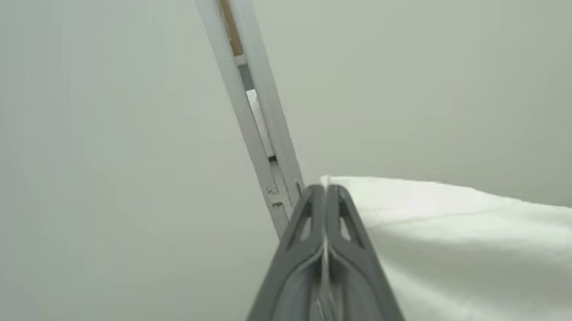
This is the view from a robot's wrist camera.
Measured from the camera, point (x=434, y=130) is 0.81 metres away.
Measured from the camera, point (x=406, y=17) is 0.75 metres away.
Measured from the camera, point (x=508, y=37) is 0.86 metres away.
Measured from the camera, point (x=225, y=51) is 0.65 metres away.
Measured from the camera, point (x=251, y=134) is 0.68 metres away.
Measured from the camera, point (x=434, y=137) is 0.82 metres away.
